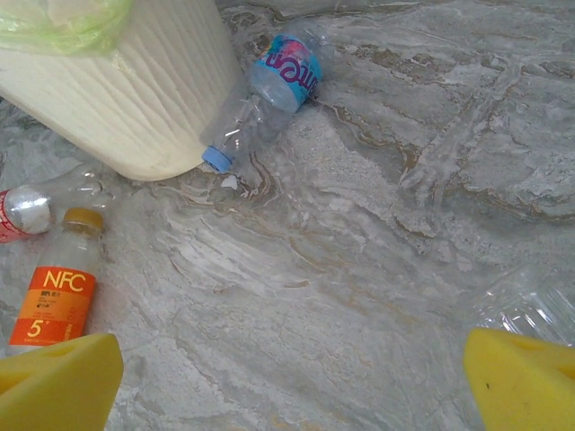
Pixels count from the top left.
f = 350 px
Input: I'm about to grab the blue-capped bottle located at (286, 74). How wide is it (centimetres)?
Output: The blue-capped bottle located at (286, 74): about 6.9 centimeters.
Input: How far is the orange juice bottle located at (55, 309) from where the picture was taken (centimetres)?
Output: The orange juice bottle located at (55, 309) sits about 33.3 centimeters away.
